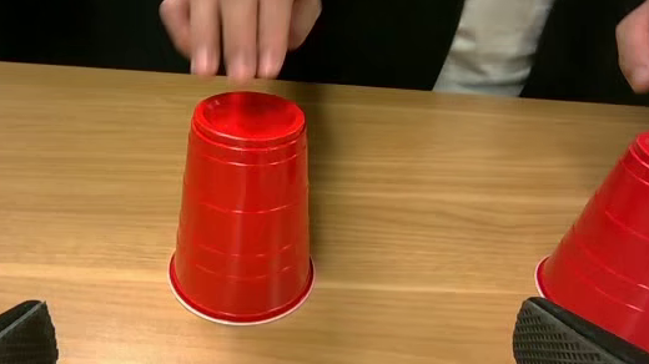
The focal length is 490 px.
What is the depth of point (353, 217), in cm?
38.2
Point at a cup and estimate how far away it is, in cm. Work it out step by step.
Pixel: (241, 264)
Edges: (241, 92), (241, 323)
Apparent span = 323 - 92 = 231 px
True span ≈ 13.2 cm
Distance from the camera = focal length · true span / apparent span = 490 · 13.2 / 231 = 28.0 cm
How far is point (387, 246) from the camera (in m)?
0.35
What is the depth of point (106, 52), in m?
0.68
